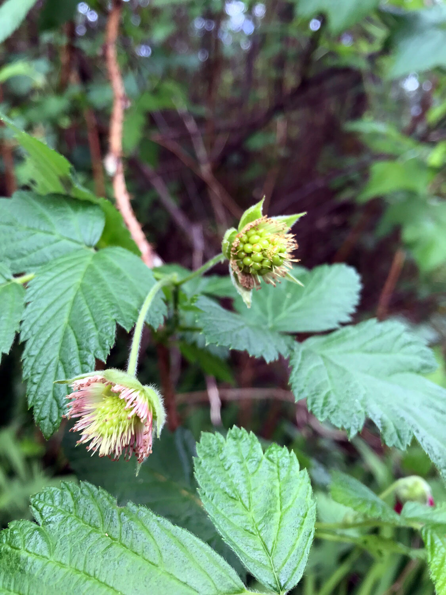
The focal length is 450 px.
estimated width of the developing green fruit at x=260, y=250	1.8 cm
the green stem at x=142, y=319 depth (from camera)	9.9 cm
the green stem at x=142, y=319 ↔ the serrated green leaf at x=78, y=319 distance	1.4 cm
